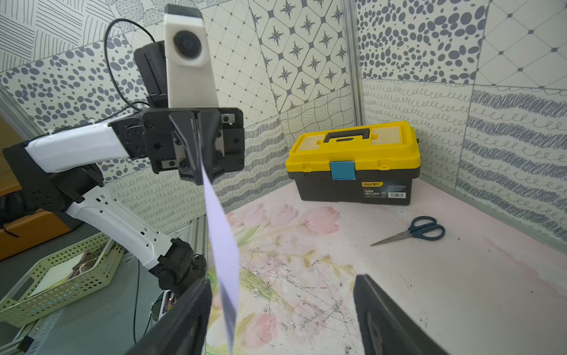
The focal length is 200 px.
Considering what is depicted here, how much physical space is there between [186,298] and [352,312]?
0.424 metres

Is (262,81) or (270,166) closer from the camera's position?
(262,81)

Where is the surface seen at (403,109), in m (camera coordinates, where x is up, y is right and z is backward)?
(0.194, 0.398, -0.644)

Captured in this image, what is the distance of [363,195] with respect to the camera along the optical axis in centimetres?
59.2

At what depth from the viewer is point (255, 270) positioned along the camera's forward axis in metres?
0.538

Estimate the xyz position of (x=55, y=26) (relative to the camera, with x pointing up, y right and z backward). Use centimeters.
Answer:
(34.2, -56.3, -49.5)

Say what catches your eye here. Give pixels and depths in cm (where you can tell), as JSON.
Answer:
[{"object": "yellow toolbox", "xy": [353, 163], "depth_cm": 52.9}, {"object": "green basket", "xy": [61, 277]}]

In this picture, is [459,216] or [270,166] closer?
[459,216]

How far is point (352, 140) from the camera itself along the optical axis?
0.572 meters

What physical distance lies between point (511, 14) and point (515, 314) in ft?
1.571

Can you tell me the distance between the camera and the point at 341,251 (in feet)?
1.675

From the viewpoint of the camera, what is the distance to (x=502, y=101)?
0.406 m

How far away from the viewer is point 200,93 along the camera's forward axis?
206 mm

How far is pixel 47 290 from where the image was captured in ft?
1.941

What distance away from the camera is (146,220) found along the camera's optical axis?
75.8cm

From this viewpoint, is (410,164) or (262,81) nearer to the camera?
(410,164)

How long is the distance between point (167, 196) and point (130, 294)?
0.986 ft

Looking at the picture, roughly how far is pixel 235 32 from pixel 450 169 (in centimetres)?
74.1
